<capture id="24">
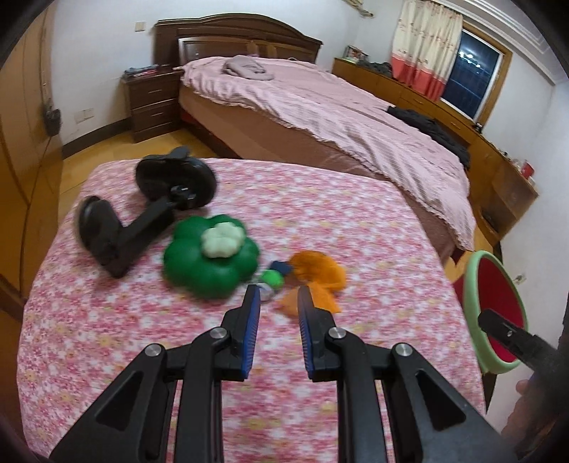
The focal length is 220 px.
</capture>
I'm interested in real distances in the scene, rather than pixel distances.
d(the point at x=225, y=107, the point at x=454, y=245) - 1.232 metres
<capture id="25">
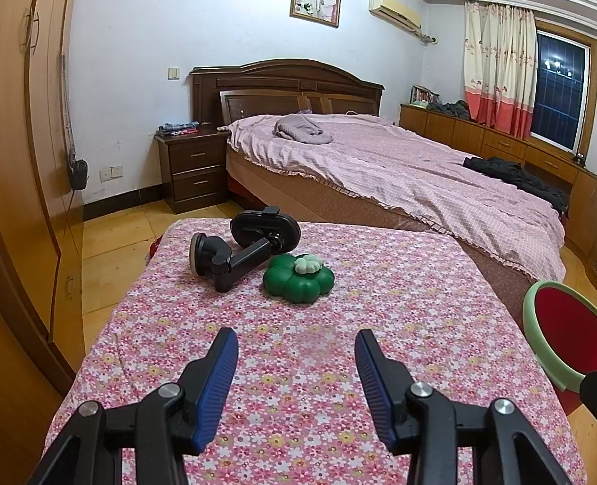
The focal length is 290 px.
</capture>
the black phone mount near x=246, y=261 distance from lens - 0.387 metres
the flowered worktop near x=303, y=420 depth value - 0.226 metres
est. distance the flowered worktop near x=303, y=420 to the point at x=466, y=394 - 0.179 metres
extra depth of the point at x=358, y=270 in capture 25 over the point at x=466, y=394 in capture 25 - 0.196 metres
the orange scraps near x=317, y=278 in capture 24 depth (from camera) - 0.205 metres
